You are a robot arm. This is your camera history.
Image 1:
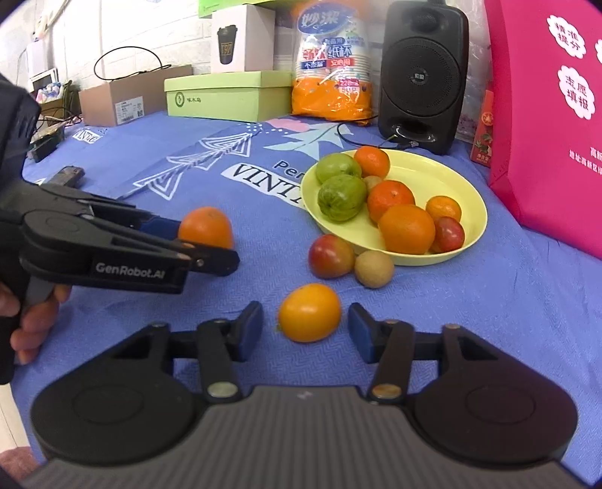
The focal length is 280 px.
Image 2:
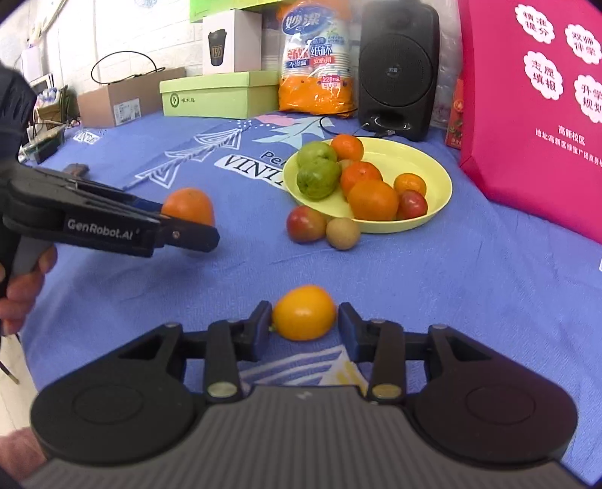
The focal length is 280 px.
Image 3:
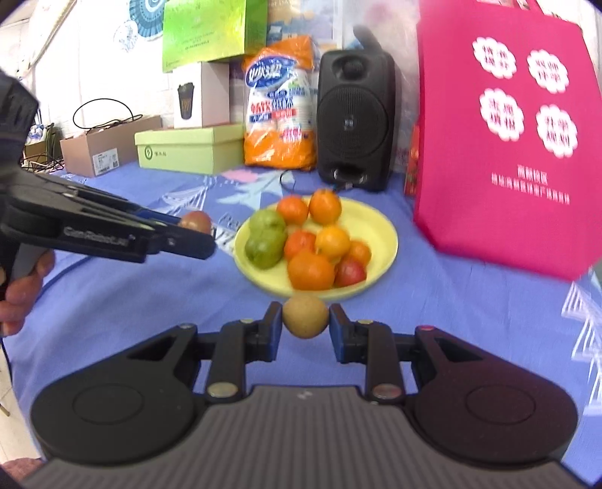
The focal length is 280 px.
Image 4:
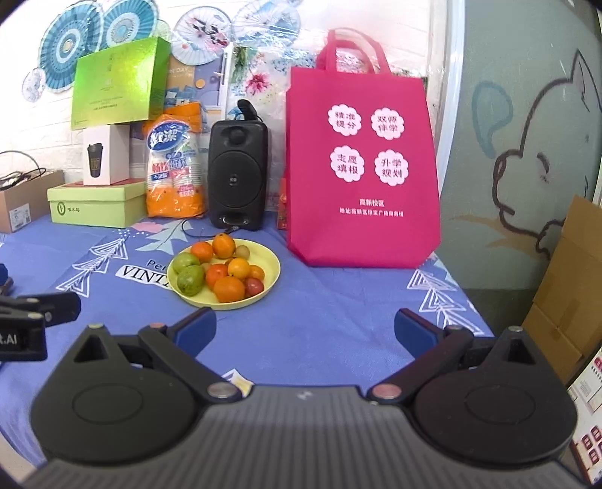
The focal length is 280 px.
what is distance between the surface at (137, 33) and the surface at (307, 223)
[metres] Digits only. 0.69
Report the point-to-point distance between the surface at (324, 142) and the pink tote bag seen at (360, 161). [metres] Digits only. 0.08
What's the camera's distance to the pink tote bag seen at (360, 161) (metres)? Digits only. 0.52
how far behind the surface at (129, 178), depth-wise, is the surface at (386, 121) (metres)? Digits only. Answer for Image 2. 0.09
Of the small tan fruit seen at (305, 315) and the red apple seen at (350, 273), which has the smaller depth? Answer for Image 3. small tan fruit
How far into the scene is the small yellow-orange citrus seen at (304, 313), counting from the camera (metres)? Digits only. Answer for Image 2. 0.13
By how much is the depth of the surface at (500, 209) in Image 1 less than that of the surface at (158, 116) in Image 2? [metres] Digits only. 0.32
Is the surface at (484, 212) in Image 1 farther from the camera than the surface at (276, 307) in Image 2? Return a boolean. true
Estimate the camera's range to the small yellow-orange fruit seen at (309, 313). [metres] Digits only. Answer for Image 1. 0.13
